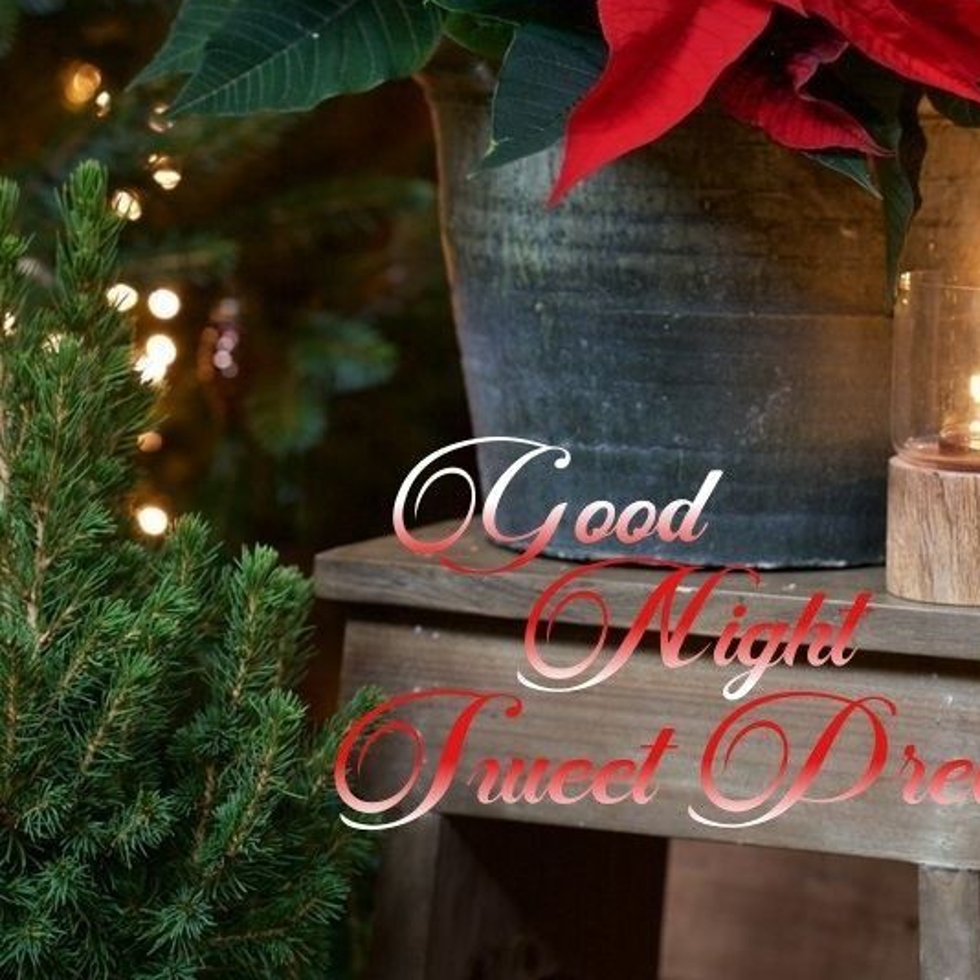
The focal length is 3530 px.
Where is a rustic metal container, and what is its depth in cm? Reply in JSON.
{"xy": [696, 323], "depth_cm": 141.9}
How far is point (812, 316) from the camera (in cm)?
142.6
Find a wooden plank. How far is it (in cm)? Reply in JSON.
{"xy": [784, 602], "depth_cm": 138.0}
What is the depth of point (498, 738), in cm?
144.2
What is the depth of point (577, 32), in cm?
137.7
